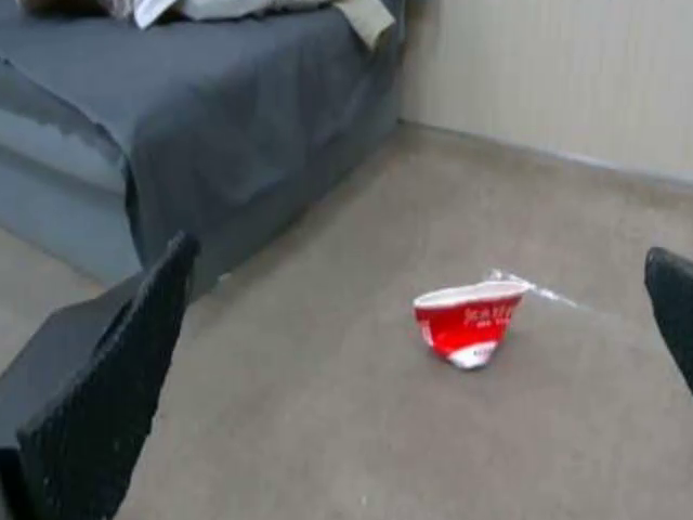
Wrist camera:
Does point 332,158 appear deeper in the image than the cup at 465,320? yes
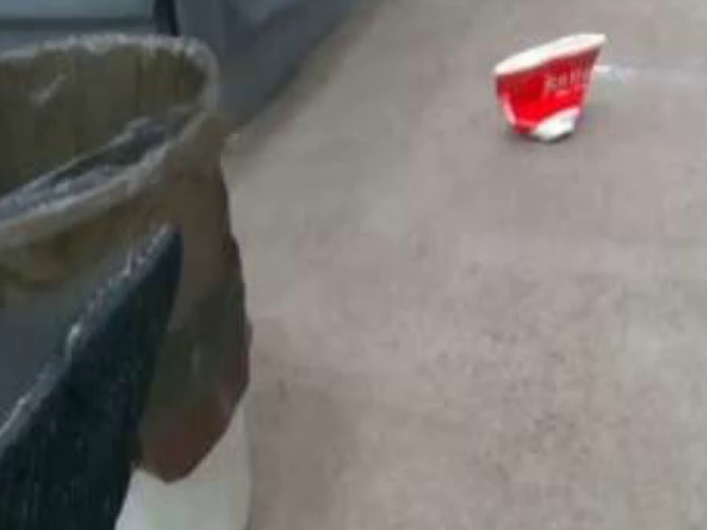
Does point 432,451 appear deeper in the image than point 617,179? no
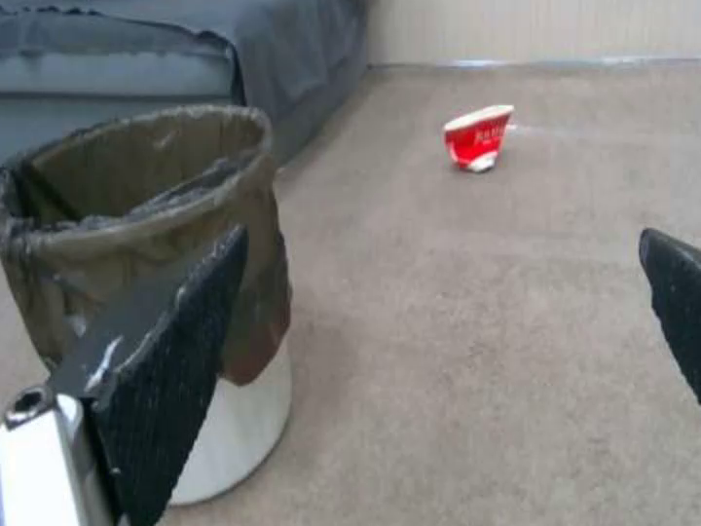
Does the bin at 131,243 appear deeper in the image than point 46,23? no
